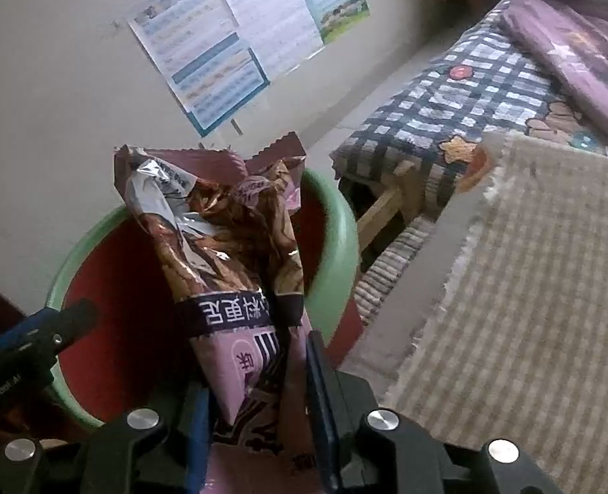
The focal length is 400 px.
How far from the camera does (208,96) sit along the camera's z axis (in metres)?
1.487

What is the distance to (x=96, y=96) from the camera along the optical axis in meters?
1.190

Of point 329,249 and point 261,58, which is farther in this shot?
point 261,58

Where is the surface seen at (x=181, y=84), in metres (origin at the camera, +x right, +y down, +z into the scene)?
(-0.453, -0.619, 1.391)

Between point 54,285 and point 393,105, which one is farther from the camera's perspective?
point 393,105

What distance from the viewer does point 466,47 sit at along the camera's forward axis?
3.621 feet

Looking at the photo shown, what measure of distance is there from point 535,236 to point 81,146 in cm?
138.4

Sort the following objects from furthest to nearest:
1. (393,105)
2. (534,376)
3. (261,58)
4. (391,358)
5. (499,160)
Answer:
(261,58), (393,105), (499,160), (391,358), (534,376)

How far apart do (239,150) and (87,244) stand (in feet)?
4.666

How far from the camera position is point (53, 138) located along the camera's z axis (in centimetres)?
113.5

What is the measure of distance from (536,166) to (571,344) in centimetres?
15.2

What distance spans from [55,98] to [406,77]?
1.783m

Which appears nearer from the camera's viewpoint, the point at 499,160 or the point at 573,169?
the point at 573,169

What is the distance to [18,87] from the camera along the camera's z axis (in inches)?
38.81

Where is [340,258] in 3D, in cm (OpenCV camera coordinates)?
(1.9, 0.6, 21.3)

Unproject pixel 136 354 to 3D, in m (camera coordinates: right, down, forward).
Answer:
(-0.157, 0.103, 0.349)

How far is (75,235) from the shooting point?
4.291ft

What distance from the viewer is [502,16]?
3.753 feet

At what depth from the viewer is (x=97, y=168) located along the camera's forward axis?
1.284 metres

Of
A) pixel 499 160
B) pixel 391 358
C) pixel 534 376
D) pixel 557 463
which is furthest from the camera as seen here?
pixel 499 160

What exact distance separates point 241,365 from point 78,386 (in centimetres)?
22.0

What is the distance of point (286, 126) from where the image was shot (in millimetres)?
1801

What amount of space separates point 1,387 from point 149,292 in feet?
0.830
